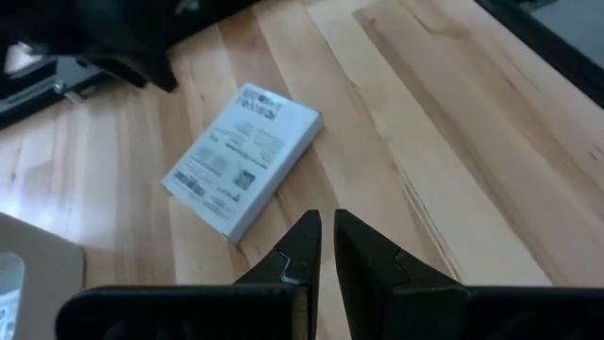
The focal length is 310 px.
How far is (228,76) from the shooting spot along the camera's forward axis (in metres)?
0.316

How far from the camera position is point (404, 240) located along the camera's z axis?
19.6cm

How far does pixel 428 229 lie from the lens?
19.6 cm

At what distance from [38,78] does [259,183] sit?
0.367m

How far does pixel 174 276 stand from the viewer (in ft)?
0.752

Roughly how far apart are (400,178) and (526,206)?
77 mm

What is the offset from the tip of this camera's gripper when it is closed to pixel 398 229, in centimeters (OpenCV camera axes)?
(5.2, 1.9, 9.1)

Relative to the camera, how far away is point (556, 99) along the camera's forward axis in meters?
0.212

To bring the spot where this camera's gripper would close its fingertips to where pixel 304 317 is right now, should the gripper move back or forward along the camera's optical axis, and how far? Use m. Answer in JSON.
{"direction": "back", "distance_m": 0.066}

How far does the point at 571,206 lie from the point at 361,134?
13.9 centimetres

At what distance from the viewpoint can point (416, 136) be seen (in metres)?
0.228

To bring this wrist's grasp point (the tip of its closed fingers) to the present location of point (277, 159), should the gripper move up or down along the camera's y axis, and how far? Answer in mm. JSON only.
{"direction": "up", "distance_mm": 29}

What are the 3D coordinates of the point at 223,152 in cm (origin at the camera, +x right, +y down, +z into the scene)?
(-6.7, -1.6, 25.2)

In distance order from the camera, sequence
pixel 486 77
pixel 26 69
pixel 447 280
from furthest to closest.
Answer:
1. pixel 26 69
2. pixel 486 77
3. pixel 447 280

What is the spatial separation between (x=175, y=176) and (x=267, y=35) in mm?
182

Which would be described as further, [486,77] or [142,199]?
[142,199]

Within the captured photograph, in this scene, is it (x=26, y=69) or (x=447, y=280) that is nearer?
(x=447, y=280)

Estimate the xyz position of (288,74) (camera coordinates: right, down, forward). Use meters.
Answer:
(-0.015, -0.095, 0.294)

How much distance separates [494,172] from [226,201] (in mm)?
187

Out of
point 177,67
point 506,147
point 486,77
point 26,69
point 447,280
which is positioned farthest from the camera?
point 26,69

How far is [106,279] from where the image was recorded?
0.799 feet

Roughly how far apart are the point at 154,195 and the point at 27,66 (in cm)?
30.8

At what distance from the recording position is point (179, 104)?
0.318 metres

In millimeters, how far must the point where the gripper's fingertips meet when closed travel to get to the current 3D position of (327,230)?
106

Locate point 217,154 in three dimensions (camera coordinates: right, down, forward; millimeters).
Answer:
(-72, -15, 252)

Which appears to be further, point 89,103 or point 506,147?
point 89,103

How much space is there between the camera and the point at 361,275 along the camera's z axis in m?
0.071
